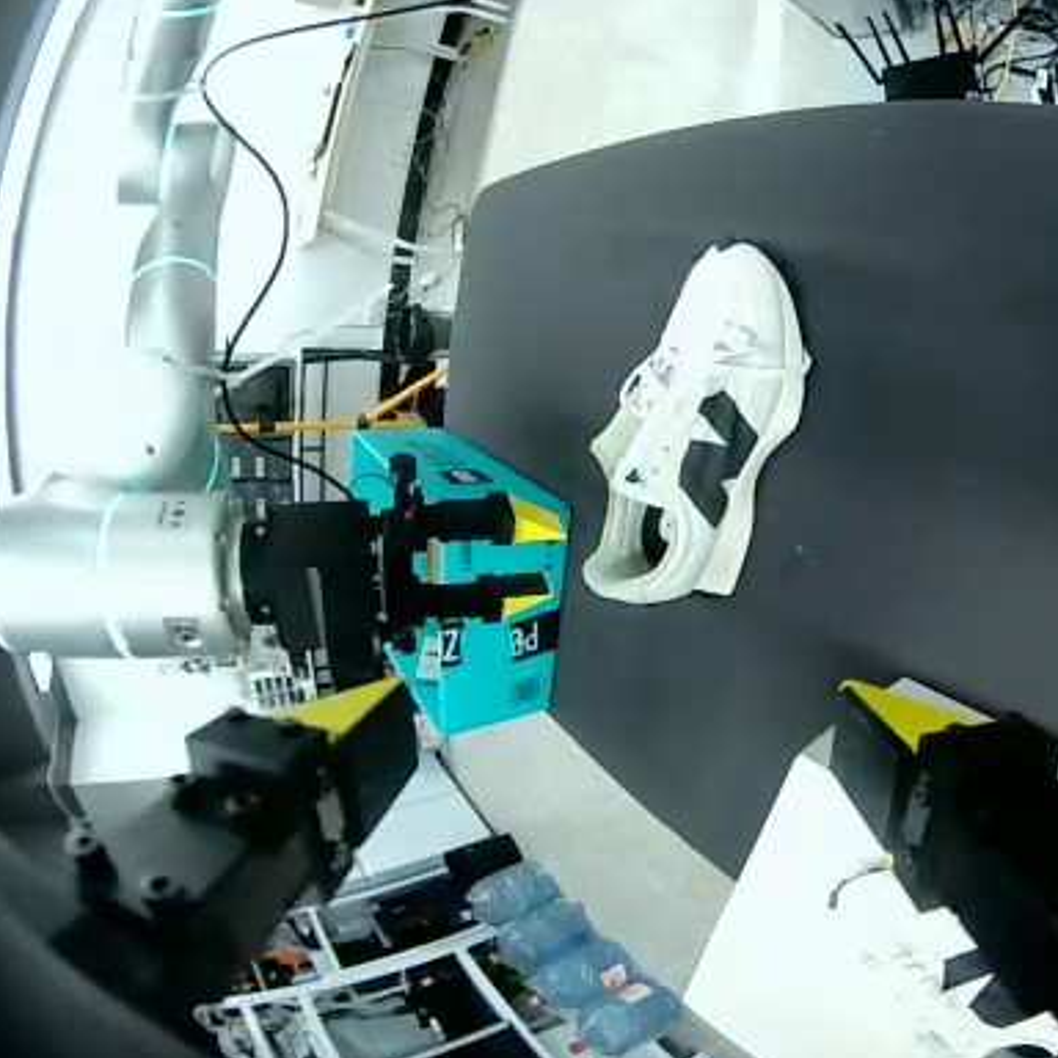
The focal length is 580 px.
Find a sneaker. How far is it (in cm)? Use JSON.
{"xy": [717, 398], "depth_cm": 41.6}
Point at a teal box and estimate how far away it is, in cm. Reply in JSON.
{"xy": [478, 673], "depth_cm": 63.4}
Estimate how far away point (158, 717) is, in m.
2.661
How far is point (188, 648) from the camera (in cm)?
24.5
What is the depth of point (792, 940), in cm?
37.1
